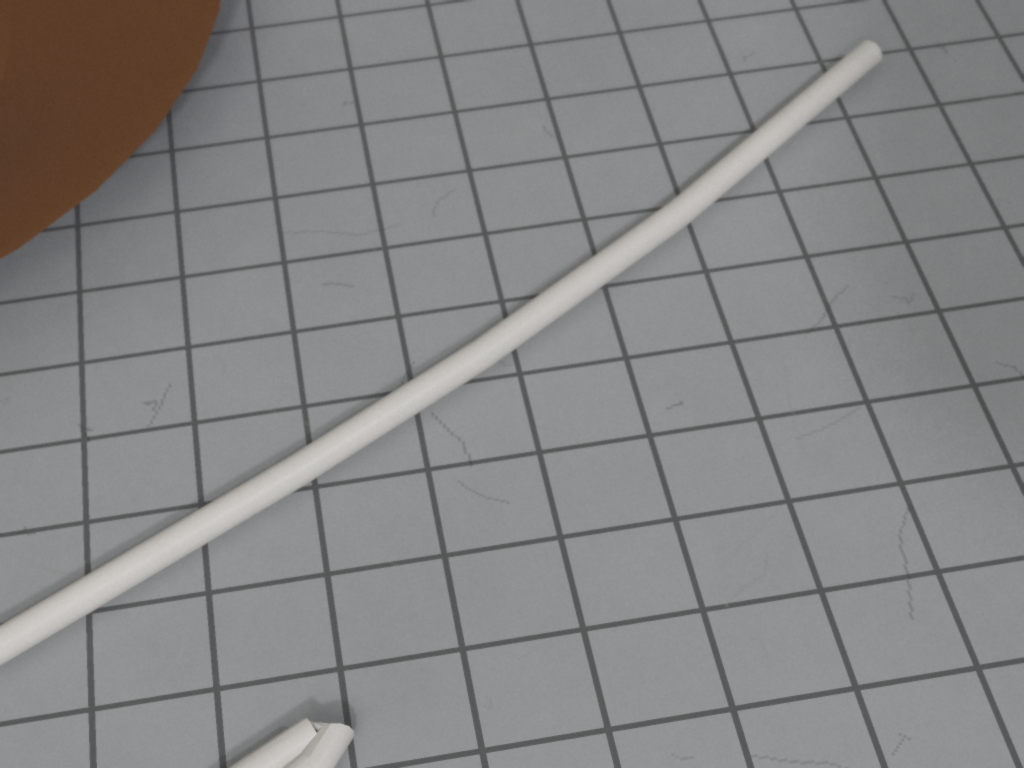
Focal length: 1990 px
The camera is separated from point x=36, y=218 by 13 inches.
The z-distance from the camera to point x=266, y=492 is 12 inches.
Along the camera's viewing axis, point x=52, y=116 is 15 inches out.
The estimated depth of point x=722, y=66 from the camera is 16 inches.
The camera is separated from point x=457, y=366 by 13 inches.
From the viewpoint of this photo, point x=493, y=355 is 13 inches away.
